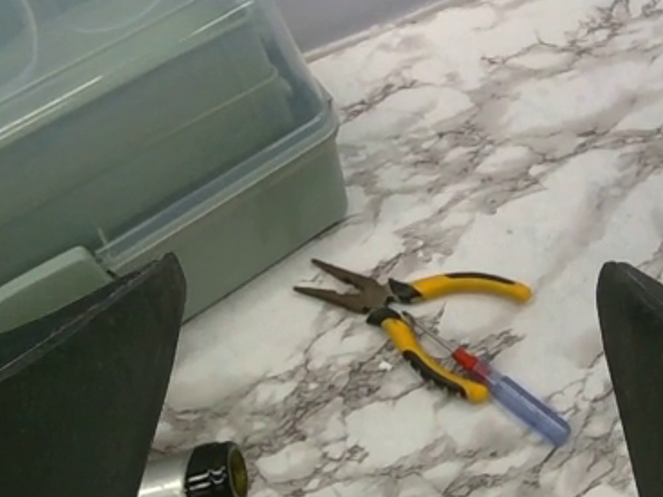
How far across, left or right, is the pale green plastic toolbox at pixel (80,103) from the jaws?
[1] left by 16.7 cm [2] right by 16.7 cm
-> [1] left by 16.7 cm
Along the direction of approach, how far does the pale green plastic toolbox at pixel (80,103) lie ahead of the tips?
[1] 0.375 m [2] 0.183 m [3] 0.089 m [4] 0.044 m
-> [2] 0.183 m
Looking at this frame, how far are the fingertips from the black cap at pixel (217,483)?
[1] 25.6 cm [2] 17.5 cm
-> [2] 17.5 cm
